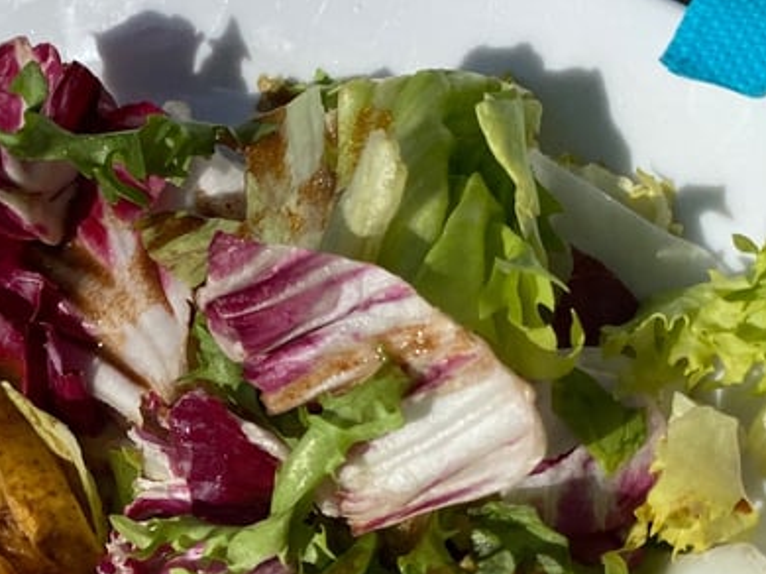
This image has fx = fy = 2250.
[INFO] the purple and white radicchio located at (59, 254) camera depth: 0.487 metres
